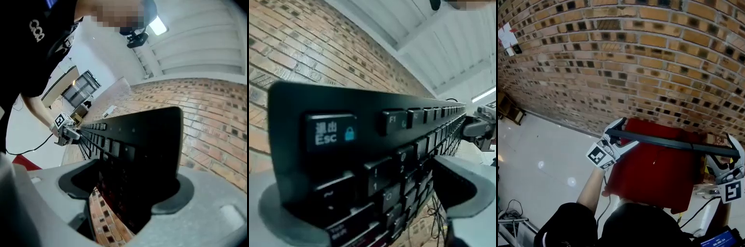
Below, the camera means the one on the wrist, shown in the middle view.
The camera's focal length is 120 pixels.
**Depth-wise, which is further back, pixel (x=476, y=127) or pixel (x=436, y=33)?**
pixel (x=436, y=33)

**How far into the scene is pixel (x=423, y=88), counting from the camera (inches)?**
roughly 63.1 inches

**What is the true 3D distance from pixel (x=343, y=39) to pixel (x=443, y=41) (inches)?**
roughly 67.6 inches

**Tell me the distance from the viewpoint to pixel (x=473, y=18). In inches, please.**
roughly 37.6 inches

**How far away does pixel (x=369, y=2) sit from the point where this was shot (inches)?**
roughly 38.5 inches

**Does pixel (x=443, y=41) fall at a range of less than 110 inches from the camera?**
yes

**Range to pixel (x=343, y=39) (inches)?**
roughly 26.5 inches

